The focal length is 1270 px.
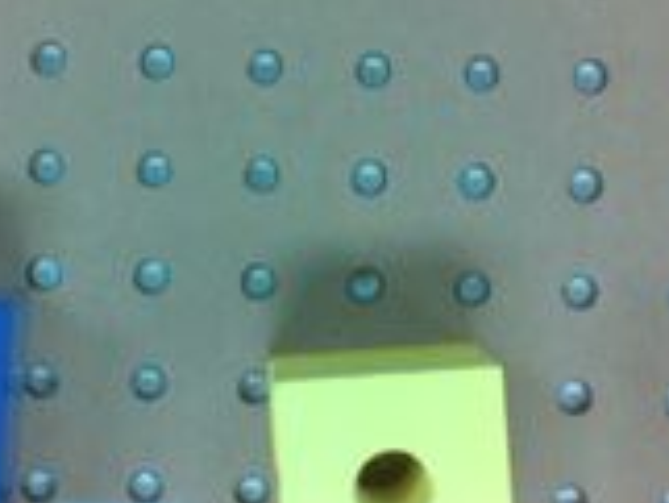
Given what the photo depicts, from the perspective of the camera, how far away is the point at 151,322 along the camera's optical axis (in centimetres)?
29.9

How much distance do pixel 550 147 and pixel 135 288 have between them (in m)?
0.103

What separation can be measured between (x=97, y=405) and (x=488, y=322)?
9.4 centimetres

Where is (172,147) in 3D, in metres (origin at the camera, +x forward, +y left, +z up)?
(0.296, 0.038, 0.024)

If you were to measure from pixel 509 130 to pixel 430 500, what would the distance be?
88 mm

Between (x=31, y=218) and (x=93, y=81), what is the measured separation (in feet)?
0.116

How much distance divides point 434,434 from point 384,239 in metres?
0.051

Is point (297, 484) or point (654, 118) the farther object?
point (654, 118)

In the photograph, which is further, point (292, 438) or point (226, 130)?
point (226, 130)

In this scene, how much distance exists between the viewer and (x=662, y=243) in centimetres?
30.7

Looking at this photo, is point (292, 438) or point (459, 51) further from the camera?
point (459, 51)

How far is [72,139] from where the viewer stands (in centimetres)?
29.3

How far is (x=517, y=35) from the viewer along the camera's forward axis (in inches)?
11.82

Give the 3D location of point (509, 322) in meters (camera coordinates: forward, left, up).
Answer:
(0.306, -0.041, -0.017)

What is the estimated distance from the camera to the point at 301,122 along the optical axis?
0.976ft

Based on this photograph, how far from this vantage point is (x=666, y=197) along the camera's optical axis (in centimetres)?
30.6

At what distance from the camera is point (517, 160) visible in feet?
0.993

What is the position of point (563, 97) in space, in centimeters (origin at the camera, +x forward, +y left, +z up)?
(30.2, -5.3, 3.6)

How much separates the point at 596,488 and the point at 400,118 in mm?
100

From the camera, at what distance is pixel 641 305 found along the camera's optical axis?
308mm

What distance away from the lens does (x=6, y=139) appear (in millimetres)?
292
